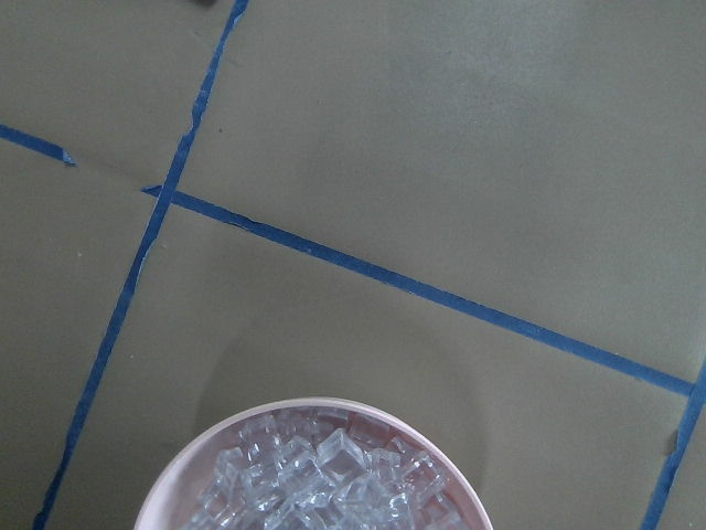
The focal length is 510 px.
In this image, the depth of the spot at (571, 498) is roughly 0.356 meters.
The spot at (481, 122) sits 0.366 meters from the camera.
From the viewpoint of this photo, the spot at (424, 380) is 0.364 meters away.
The estimated depth of the spot at (560, 326) from the camera is 0.360 meters.
The spot at (124, 378) is at a depth of 0.376 meters.
From where the picture was taken, the spot at (27, 220) is about 0.383 meters away.
